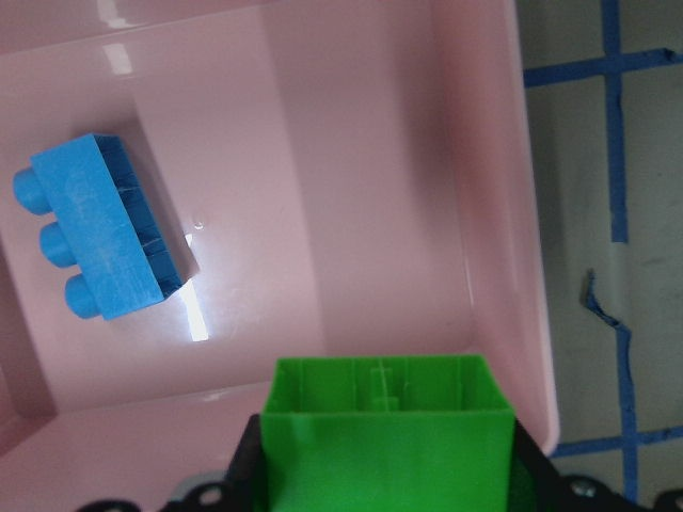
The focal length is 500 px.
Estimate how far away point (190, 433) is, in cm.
27.9
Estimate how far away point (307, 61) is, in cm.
23.8
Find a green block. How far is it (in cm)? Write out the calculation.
Location: (378, 434)
Edges: (261, 433), (512, 433)
Apparent size = 512 - 261 = 251 px
True size ≈ 6.3 cm
Distance = focal length × true size / apparent size = 500 × 6.3 / 251 = 12.5 cm
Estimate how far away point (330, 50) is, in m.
0.236
